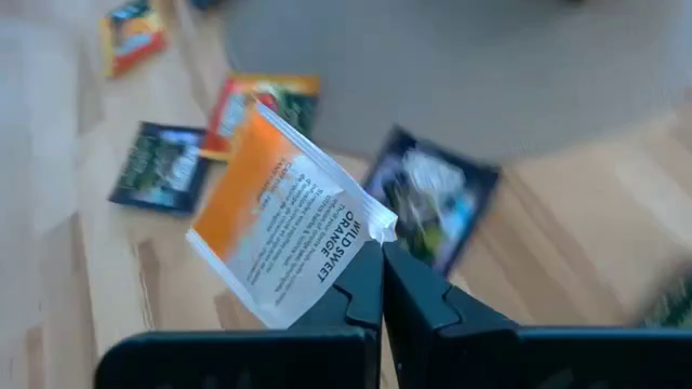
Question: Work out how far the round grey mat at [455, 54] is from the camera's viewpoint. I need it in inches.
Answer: 8.3

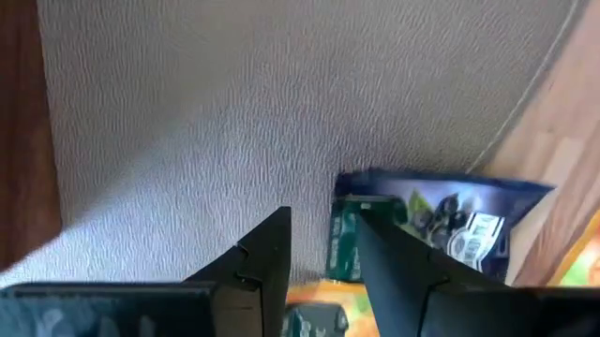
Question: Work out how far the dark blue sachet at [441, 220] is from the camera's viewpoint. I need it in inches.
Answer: 4.3

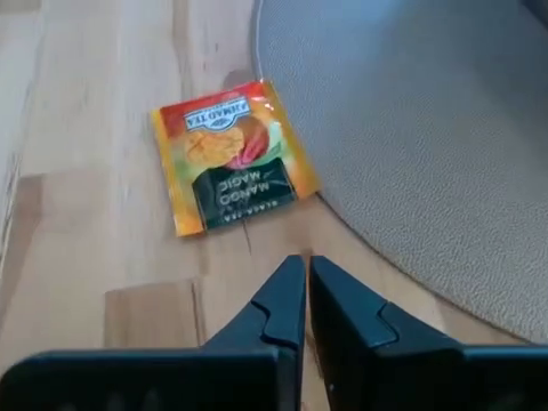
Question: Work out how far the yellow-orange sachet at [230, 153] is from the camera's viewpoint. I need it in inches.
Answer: 7.0

